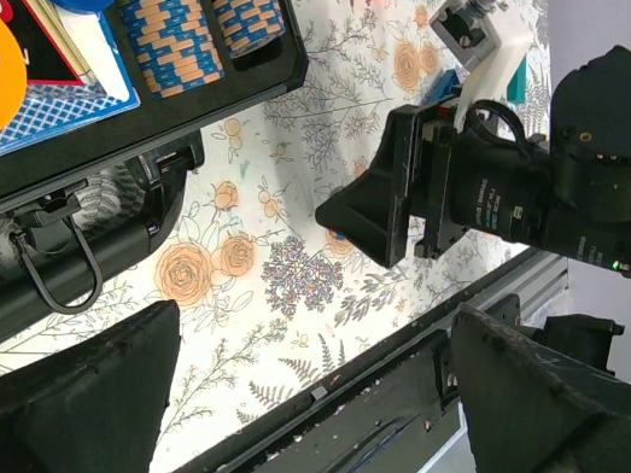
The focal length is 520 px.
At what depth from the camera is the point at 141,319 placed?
123 mm

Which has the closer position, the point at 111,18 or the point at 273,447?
the point at 111,18

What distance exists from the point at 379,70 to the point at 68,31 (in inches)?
11.68

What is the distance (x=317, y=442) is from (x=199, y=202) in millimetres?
213

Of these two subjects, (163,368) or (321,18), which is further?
(321,18)

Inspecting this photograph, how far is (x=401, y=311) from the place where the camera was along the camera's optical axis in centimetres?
48.1

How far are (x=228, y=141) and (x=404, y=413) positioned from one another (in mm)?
310

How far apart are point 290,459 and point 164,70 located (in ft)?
0.938

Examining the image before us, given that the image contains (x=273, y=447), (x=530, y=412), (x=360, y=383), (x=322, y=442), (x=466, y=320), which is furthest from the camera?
(x=360, y=383)

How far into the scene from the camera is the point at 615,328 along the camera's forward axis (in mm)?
477

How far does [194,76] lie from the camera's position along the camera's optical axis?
0.231 meters

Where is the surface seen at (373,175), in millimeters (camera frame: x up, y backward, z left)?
(38, -326, -36)

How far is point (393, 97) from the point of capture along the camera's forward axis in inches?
18.10

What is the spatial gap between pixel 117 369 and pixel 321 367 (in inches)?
12.33

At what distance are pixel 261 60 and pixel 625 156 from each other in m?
0.184

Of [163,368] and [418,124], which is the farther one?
[418,124]

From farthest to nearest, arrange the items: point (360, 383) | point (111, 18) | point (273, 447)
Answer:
point (360, 383)
point (273, 447)
point (111, 18)

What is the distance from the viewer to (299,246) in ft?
1.247

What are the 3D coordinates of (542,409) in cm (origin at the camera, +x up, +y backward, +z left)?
(-2.8, -8.4, -3.7)

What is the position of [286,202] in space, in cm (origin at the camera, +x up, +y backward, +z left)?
(2.4, -36.9, 2.0)

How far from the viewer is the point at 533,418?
0.087 metres

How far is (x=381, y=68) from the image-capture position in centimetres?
44.6

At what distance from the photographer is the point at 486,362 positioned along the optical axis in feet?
0.368
